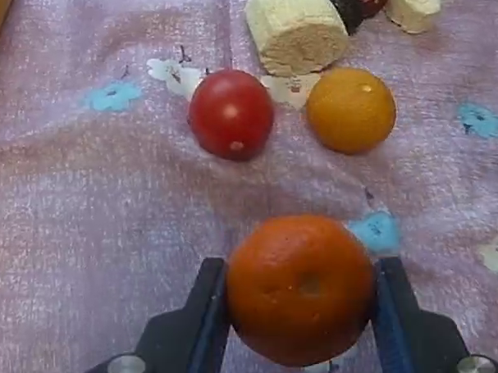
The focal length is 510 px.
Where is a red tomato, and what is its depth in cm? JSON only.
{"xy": [230, 115], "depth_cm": 16.6}
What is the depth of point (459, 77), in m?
0.236
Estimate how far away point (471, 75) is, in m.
0.240
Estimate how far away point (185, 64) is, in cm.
20.1
